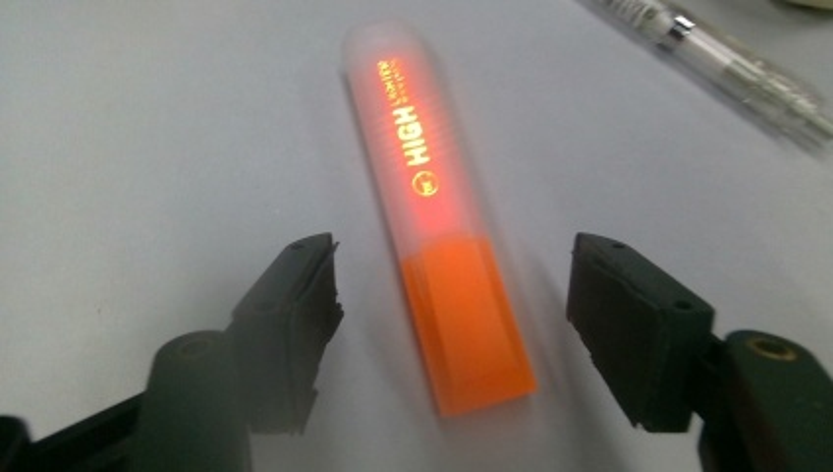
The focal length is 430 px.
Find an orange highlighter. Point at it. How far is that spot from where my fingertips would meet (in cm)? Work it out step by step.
Where the fingertips would meet: pixel (449, 260), depth ≈ 11.2 cm
Orange highlighter: pixel (437, 227), depth ≈ 11.1 cm
Ahead = object depth − fingertip depth = 11.1 − 11.2 = -0.1 cm
Right of the fingertips ≈ -0.3 cm
Down from the fingertips ≈ -0.9 cm
Total distance = √(ahead² + right² + down²) = √((-0.1)² + (-0.3)² + (-0.9)²) = 1.0 cm
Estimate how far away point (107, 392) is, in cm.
11.5
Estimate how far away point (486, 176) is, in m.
0.132
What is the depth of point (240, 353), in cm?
6.5
